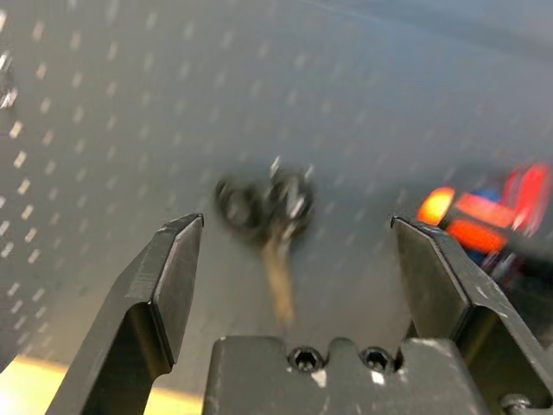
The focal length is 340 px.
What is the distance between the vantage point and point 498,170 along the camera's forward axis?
0.240m

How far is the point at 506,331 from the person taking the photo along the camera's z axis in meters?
0.070

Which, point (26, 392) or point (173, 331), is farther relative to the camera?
point (26, 392)

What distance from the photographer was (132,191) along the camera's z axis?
27.0 centimetres

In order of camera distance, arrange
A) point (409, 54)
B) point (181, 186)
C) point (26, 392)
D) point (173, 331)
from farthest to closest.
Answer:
point (26, 392) > point (181, 186) > point (409, 54) > point (173, 331)

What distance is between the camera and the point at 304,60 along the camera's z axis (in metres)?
0.217

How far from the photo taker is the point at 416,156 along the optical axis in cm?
24.0

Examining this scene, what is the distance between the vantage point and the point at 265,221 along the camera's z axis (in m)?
0.234

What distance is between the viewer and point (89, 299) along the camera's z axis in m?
0.330

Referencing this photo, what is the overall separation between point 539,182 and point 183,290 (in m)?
0.232

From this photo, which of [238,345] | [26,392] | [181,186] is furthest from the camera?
[26,392]

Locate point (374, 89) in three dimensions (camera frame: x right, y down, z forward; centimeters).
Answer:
(6.5, -7.7, 22.2)

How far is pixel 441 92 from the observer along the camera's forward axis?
22.0 centimetres

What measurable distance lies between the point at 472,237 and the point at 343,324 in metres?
0.160

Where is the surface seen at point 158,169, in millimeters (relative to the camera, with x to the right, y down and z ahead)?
(-89, -30, 260)

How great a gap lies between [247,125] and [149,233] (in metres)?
0.127

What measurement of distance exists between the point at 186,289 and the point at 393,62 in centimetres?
19.0

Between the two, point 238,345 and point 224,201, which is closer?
point 238,345

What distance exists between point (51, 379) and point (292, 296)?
0.299m

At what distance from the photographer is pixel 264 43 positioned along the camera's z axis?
0.704 feet

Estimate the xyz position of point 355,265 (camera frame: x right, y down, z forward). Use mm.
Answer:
(68, 49, 287)

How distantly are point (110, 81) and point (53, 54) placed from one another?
0.040 metres

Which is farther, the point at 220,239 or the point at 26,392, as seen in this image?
the point at 26,392
